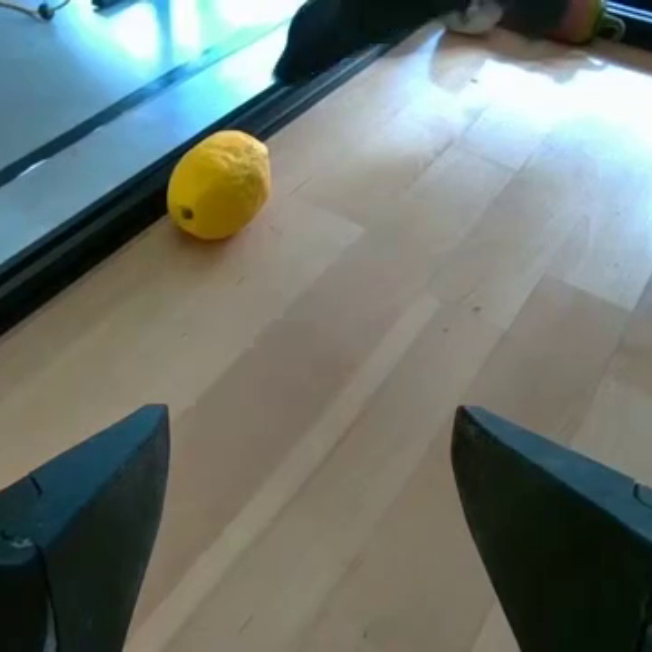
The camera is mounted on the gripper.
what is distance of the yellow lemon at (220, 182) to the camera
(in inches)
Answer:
In this image, the depth of the yellow lemon at (220, 182) is roughly 11.8 in.
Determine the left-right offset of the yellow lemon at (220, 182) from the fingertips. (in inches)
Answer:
The sideways correction needed to align the end effector with the yellow lemon at (220, 182) is 1.2 in to the left.
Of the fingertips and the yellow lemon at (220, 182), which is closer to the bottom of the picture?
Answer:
The fingertips are nearer the bottom of the picture than the yellow lemon at (220, 182).
